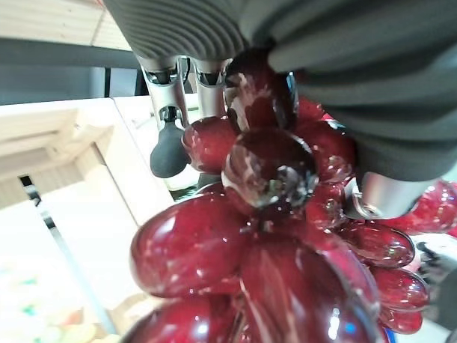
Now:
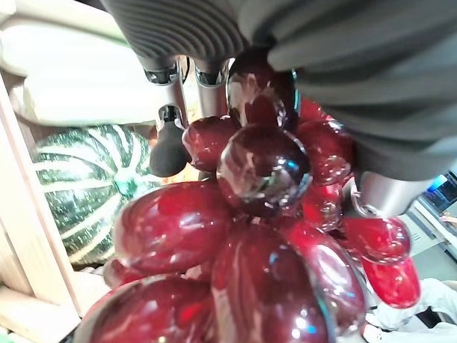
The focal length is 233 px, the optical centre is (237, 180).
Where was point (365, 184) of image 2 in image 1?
on the gripper
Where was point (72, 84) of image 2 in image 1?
hidden
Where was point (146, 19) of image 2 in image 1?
on the gripper
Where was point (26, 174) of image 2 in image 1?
hidden
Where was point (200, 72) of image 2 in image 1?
on the gripper
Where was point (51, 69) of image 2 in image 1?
hidden
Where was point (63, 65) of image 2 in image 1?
hidden
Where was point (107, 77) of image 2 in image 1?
hidden
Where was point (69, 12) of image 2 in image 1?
hidden
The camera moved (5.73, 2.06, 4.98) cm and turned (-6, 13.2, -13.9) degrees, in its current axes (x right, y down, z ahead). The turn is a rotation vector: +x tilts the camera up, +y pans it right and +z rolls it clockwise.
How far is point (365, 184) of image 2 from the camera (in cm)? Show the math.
Same point in image 1: it moves with the camera, so can't triangulate
Depth ≈ 8.6 cm
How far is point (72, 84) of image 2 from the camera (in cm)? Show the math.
Same point in image 1: hidden, so can't triangulate
Depth ≈ 29.8 cm
